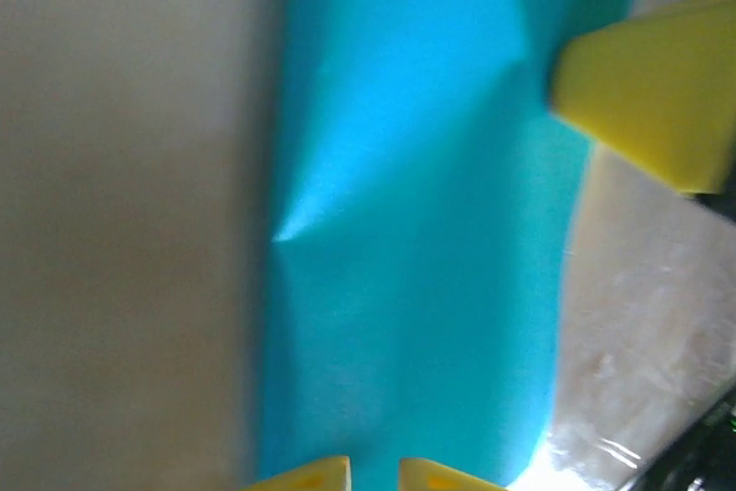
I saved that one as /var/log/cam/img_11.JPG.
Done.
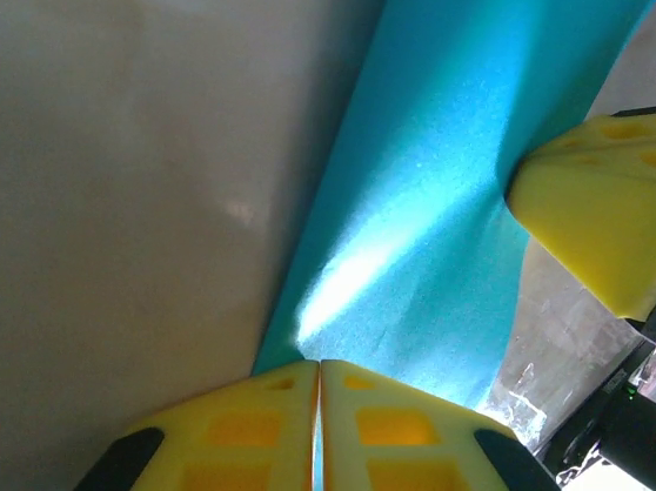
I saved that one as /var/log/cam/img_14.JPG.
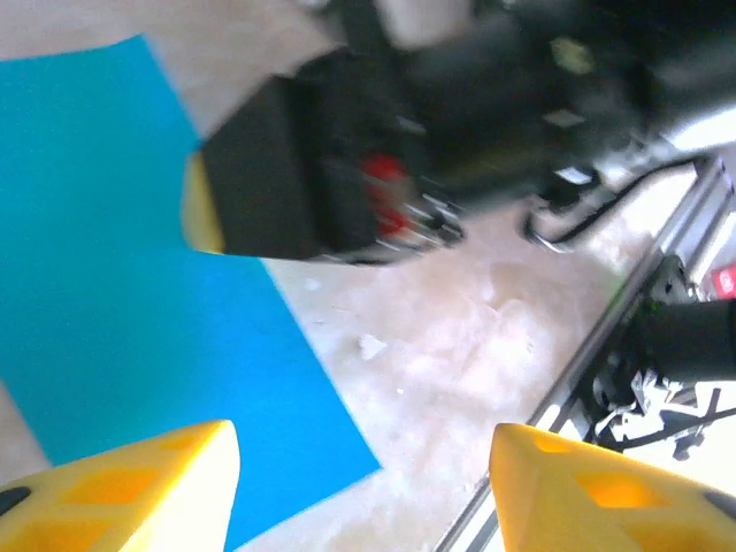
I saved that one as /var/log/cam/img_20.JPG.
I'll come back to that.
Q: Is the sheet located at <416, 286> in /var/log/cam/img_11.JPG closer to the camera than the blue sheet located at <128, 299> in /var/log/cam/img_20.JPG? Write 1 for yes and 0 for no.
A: 1
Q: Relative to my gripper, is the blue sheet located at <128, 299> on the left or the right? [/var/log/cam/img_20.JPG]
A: left
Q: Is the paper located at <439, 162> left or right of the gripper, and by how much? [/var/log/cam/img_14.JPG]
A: right 0.9 inches
